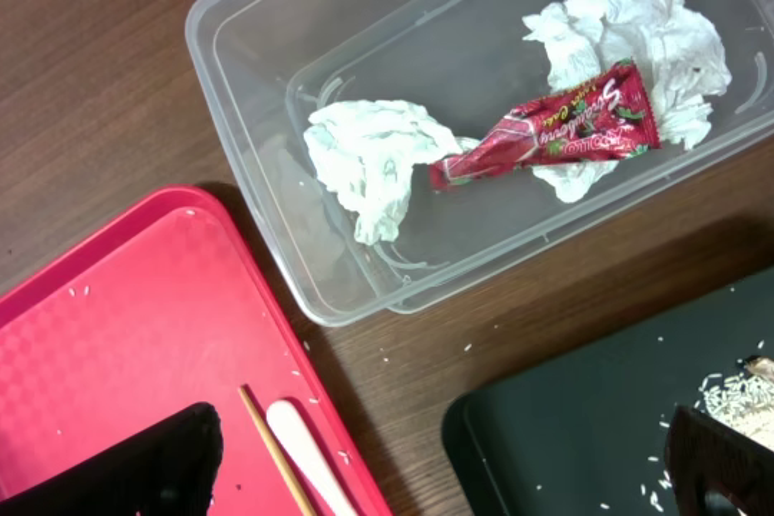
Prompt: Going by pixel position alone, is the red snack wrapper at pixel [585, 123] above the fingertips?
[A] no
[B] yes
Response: [B]

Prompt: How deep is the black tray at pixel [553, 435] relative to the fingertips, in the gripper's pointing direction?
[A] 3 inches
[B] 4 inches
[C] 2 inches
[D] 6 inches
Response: [D]

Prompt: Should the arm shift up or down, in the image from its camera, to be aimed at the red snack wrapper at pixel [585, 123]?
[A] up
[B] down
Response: [A]

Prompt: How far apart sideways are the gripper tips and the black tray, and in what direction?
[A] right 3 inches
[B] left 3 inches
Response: [A]

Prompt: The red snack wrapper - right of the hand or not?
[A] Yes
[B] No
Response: [A]

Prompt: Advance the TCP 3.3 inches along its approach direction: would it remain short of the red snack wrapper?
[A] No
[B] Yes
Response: [B]

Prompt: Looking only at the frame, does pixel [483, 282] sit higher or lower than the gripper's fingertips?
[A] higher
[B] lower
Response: [A]

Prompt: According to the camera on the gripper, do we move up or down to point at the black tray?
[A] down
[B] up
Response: [A]

